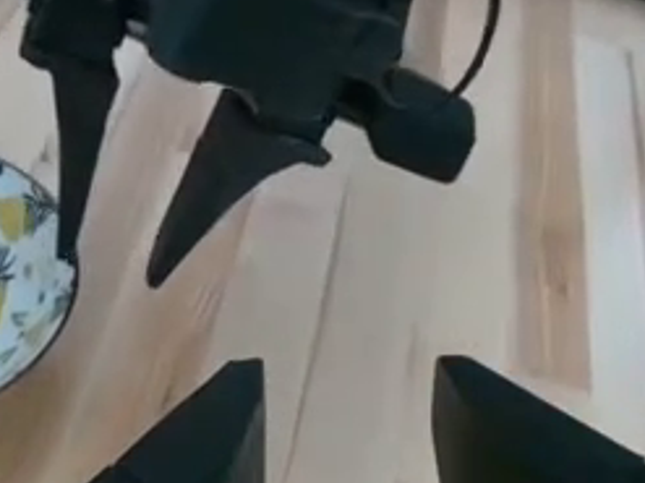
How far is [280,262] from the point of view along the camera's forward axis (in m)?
0.403

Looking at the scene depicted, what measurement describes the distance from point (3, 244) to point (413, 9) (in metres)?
0.343

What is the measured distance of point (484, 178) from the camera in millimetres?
481

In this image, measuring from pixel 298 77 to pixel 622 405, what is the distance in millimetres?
268

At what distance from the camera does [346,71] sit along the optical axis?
21.8 centimetres

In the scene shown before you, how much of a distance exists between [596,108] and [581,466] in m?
0.512

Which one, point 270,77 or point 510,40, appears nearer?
point 270,77

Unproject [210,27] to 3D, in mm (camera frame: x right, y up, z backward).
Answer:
(-27, 50, -199)

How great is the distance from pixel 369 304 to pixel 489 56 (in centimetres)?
23.4

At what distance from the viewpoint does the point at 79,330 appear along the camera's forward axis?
13.84 inches

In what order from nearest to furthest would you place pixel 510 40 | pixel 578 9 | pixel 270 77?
pixel 270 77, pixel 510 40, pixel 578 9

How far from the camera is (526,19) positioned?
602 mm

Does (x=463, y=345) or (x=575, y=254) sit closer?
(x=463, y=345)

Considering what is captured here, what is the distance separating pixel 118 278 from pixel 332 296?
99 millimetres

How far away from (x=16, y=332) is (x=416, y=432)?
170mm

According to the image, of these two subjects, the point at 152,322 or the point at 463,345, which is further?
the point at 463,345

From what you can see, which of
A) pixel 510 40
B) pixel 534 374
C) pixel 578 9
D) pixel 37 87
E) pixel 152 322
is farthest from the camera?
pixel 578 9

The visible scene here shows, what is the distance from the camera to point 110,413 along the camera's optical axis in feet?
1.089

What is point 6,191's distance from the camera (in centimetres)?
32.7

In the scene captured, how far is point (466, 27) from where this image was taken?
0.575 metres

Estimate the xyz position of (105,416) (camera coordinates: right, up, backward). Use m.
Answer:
(-0.086, -0.069, -0.330)

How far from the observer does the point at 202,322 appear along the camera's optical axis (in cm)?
37.1

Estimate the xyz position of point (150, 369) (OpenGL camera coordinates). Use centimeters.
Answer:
(-7.2, -5.3, -34.9)
